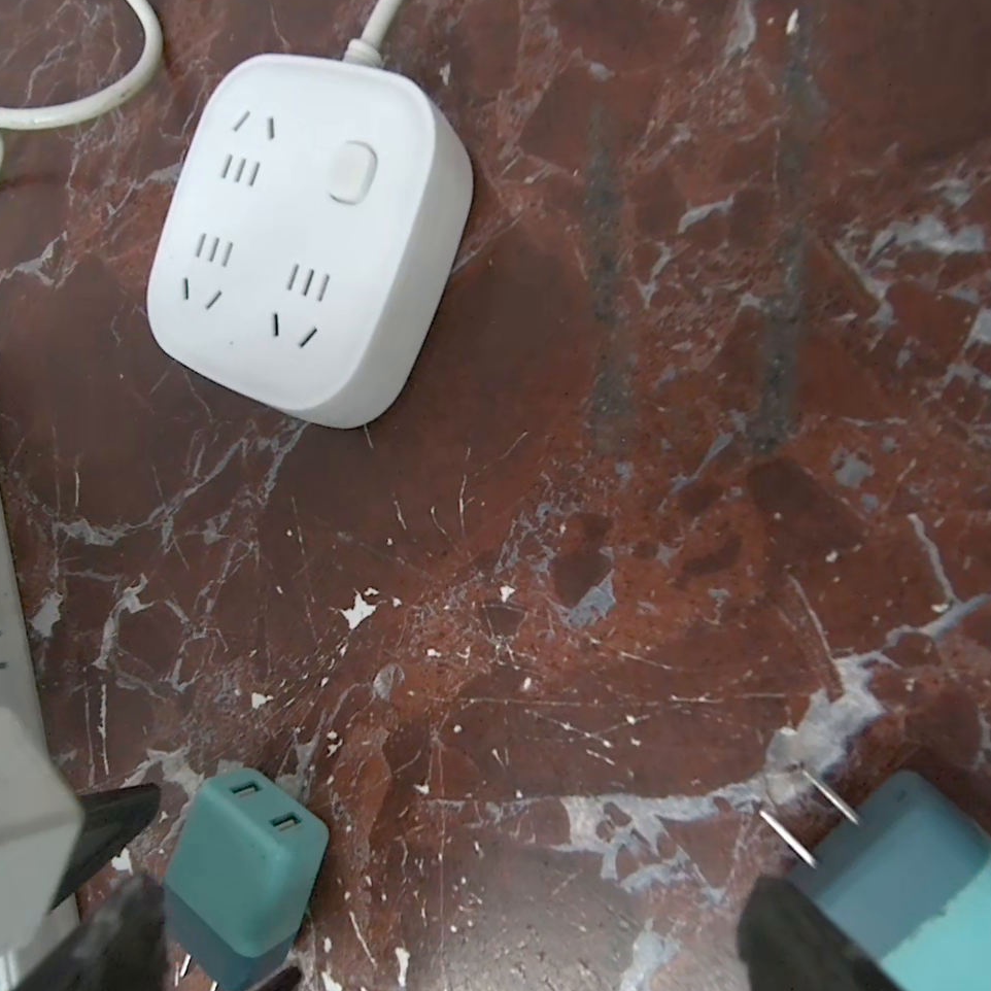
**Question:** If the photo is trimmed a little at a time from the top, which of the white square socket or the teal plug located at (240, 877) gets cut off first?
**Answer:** The white square socket

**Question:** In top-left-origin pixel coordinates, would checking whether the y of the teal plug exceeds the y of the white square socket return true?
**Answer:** Yes

